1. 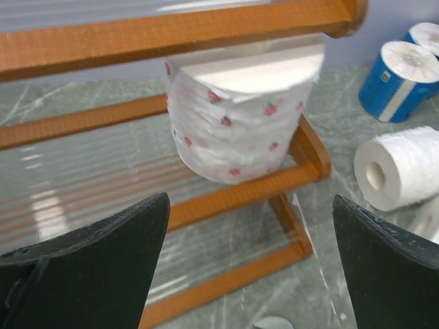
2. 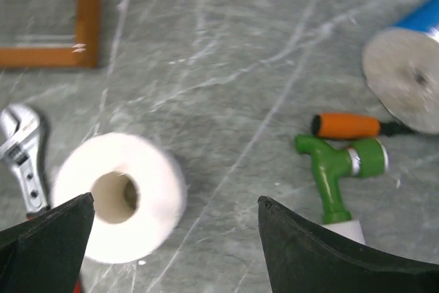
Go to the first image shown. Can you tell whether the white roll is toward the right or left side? Right.
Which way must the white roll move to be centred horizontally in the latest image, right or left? Right.
